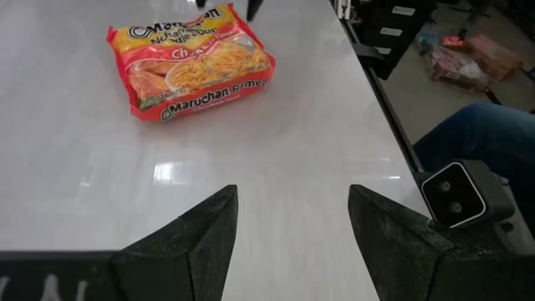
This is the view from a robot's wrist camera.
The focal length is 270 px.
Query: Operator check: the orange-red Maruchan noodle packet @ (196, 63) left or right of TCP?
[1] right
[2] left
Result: [2]
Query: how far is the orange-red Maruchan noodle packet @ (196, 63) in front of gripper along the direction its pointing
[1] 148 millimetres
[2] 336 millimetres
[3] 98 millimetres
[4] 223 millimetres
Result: [1]
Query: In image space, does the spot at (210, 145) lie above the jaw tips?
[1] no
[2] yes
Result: [2]
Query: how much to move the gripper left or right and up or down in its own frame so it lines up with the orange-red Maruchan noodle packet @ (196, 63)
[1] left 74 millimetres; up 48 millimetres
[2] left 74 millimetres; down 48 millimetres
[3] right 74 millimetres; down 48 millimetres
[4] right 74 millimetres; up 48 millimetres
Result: [1]
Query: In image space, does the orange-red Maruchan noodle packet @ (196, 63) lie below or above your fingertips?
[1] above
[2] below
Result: [1]
